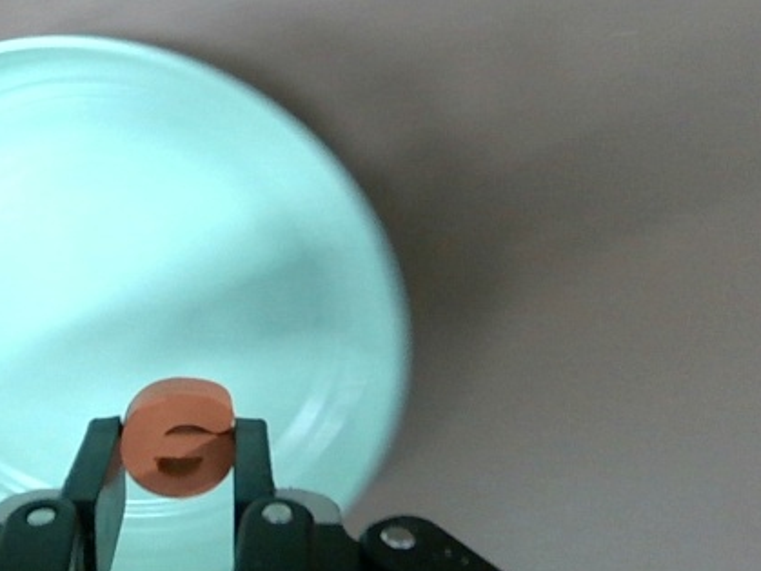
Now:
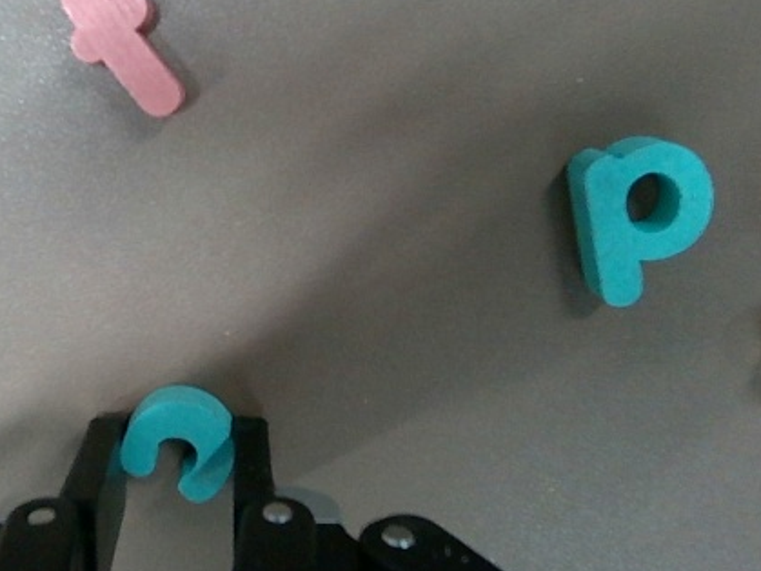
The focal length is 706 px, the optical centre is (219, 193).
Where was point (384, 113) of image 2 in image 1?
out of view
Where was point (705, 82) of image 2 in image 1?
out of view
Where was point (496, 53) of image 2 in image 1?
out of view
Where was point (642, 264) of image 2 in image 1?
out of view
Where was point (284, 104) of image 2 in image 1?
out of view
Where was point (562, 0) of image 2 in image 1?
out of view
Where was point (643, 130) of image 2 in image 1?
out of view
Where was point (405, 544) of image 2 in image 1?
on the gripper
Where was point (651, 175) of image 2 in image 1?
out of view
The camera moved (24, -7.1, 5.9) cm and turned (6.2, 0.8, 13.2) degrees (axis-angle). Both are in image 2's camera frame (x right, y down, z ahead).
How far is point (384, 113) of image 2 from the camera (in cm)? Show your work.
Match in image 1: out of view, so can't triangulate
Depth by eye ≈ 14.1 cm
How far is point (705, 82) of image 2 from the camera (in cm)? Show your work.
Match in image 1: out of view, so can't triangulate
Depth by eye ≈ 13.8 cm
